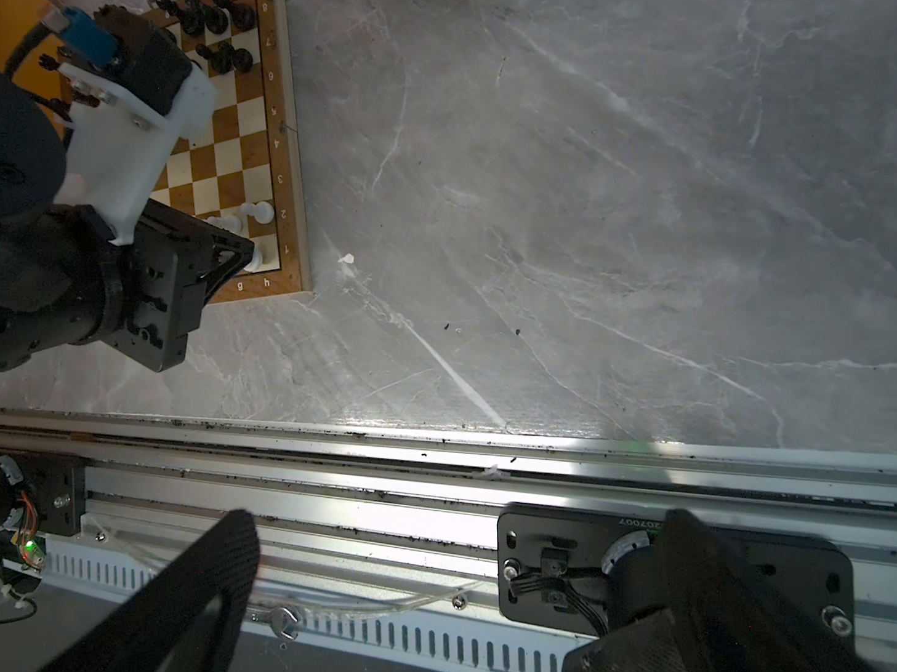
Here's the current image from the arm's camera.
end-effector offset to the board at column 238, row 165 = Left by 169 millimetres / up by 25 millimetres / forward by 277 millimetres.
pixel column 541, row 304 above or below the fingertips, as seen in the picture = Above.
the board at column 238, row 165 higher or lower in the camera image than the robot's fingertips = Higher.
